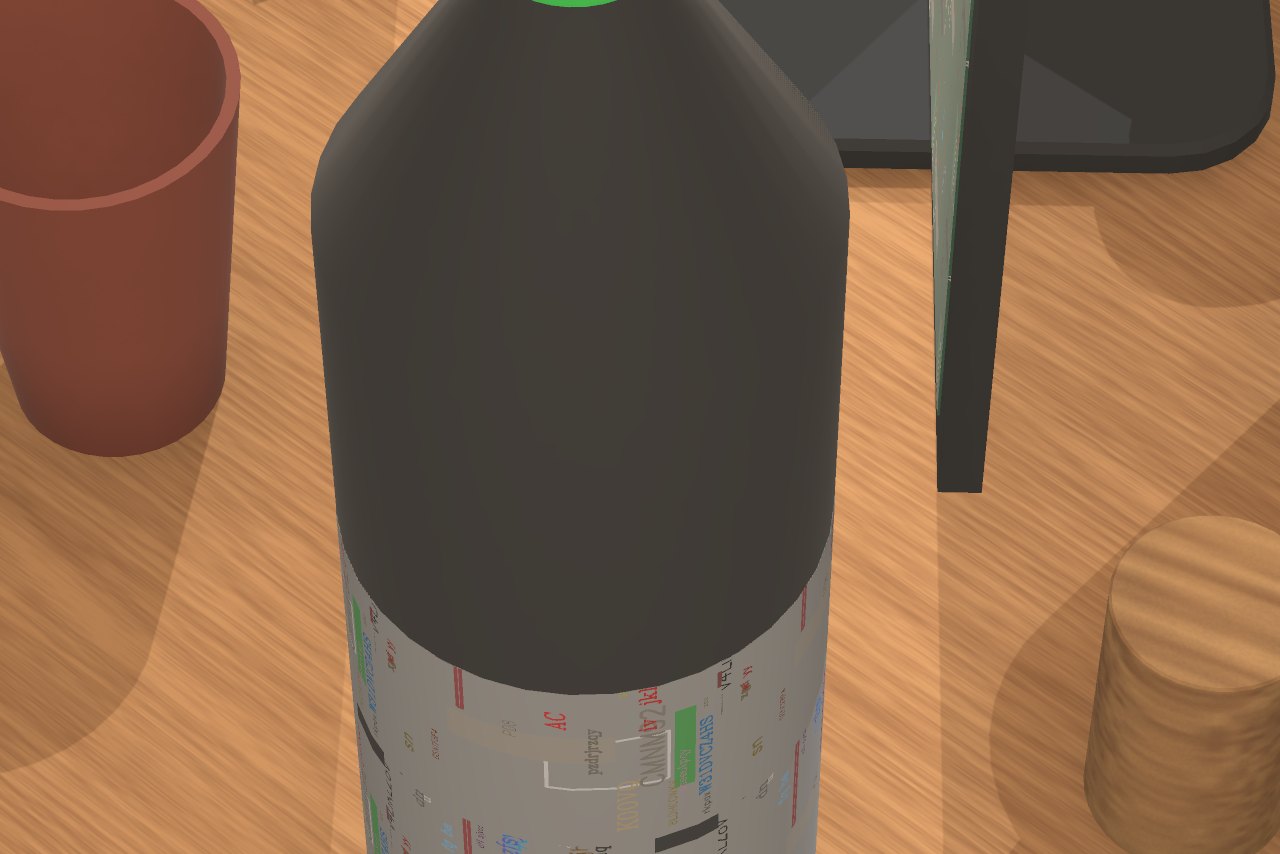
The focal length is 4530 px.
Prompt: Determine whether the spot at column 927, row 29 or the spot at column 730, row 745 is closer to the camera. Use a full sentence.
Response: Of the spot at column 927, row 29 and the spot at column 730, row 745, the one in front from the camera's view is the spot at column 730, row 745.

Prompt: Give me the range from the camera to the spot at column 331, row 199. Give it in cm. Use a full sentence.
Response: The spot at column 331, row 199 sits 73 cm from the camera.

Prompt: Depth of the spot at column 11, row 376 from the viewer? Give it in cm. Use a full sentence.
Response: The spot at column 11, row 376 sits 99 cm from the camera.

